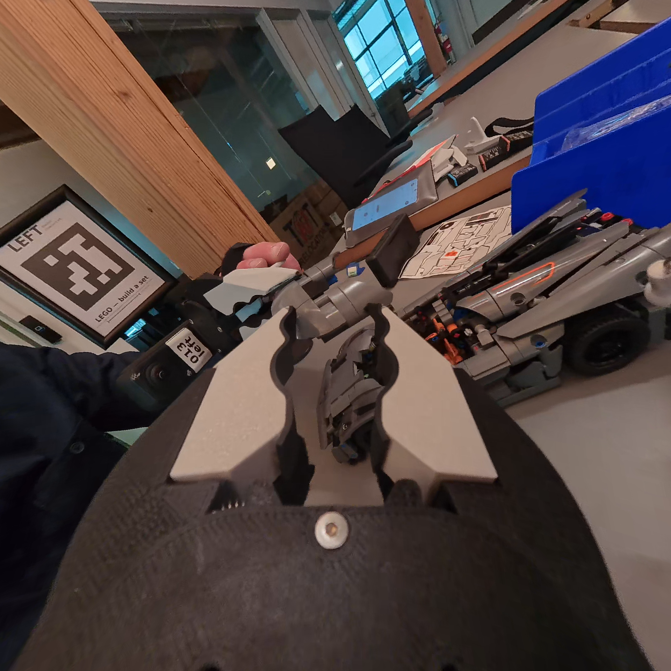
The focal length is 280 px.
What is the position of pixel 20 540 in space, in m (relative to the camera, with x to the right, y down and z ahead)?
(-0.302, 0.197, 0.270)

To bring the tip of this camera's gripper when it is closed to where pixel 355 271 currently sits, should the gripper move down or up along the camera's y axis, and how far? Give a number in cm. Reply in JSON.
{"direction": "up", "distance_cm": 10.8}

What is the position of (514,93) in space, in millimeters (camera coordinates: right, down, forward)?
(448, -605, 703)

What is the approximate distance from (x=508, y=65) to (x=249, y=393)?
1533mm

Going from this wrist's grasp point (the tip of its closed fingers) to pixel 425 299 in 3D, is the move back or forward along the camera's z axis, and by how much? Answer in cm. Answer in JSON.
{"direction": "forward", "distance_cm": 12.7}

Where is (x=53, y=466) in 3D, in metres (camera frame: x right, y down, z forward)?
(-0.322, 0.150, 0.322)

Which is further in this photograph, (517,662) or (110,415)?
(110,415)

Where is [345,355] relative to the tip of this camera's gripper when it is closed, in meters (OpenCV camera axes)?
(0.010, 0.036, 0.145)

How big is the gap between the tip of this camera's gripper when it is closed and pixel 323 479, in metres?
0.187

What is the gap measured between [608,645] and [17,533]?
44.0cm

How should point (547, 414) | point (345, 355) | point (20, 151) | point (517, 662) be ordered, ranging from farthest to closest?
point (20, 151) > point (345, 355) > point (547, 414) > point (517, 662)

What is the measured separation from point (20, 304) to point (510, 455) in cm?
190.8

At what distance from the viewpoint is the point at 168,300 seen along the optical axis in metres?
2.714

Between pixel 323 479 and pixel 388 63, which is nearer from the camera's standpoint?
pixel 323 479

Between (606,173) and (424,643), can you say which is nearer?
(424,643)

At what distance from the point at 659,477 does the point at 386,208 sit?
0.534 metres

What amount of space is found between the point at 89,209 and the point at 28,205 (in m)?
1.771

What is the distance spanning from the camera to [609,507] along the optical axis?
14.3cm

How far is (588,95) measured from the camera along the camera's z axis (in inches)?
12.33

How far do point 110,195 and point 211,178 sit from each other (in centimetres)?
20.7

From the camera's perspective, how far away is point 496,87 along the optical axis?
87.4 cm

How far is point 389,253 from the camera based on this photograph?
0.435m

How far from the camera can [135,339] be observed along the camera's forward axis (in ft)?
9.339

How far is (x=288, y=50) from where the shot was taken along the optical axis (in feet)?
11.541

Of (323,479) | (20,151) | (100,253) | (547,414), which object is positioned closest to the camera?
(547,414)

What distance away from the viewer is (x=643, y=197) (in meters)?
0.211

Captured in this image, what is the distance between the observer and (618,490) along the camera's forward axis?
0.478ft
